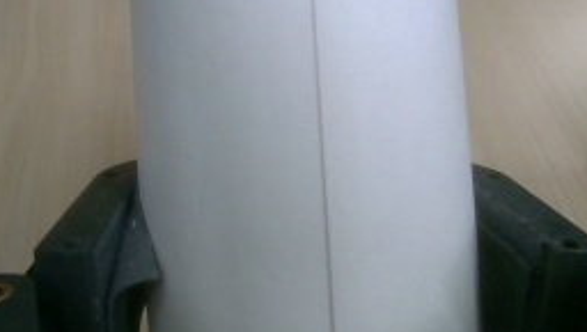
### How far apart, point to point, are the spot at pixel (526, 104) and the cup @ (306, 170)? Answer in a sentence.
Measured in 3D, the distance from the spot at pixel (526, 104) to the cup @ (306, 170) is 23.9 cm.

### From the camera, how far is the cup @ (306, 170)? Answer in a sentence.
In camera coordinates, the cup @ (306, 170) has a depth of 6.7 cm.

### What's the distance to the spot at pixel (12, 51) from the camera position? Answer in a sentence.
The spot at pixel (12, 51) has a depth from the camera of 16.2 cm.

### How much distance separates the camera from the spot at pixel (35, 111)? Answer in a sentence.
As far as I can tell, the spot at pixel (35, 111) is 15.5 cm from the camera.

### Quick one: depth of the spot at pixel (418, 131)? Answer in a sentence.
The camera depth at the spot at pixel (418, 131) is 7.3 cm.

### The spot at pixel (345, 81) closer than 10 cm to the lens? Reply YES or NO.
YES

